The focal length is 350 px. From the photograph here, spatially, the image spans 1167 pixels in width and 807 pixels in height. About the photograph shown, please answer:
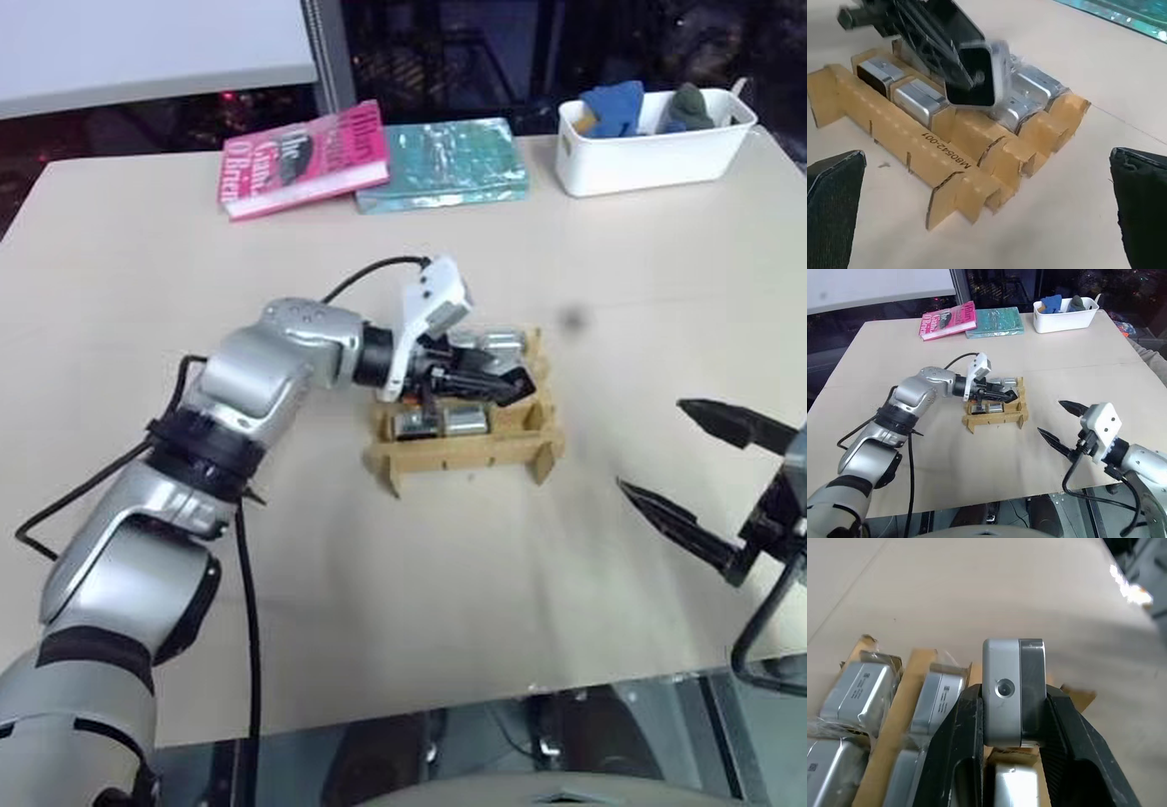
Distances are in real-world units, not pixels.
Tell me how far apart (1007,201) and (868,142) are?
0.119m

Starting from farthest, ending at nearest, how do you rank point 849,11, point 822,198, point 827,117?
point 827,117
point 849,11
point 822,198

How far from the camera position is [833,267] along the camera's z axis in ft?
0.238

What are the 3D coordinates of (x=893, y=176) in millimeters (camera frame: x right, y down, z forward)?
(-69, 31, 250)

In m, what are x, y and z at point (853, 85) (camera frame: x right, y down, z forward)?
(-0.104, -0.039, 0.260)

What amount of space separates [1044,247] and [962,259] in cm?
5.6

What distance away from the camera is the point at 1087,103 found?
0.292m

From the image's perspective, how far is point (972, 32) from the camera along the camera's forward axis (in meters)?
0.246

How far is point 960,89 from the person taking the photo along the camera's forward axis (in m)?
0.225

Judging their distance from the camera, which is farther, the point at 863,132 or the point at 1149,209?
the point at 863,132

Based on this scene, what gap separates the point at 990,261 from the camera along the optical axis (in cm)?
21.3

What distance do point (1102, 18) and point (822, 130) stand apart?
1.414ft

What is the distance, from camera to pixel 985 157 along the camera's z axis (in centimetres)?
23.1

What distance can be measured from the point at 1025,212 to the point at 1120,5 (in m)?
0.380

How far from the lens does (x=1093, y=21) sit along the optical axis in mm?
517

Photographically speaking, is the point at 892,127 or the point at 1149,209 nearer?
the point at 1149,209

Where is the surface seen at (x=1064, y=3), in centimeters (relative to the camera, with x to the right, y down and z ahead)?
(11.6, -20.0, 53.4)

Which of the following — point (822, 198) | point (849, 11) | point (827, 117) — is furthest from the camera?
point (827, 117)

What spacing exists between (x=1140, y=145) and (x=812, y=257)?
0.316 metres

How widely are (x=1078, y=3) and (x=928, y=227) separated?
0.433 metres

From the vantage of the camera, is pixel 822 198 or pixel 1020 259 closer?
pixel 822 198

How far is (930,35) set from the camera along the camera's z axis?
201 mm

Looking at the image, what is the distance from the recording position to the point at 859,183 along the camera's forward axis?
9.3 cm
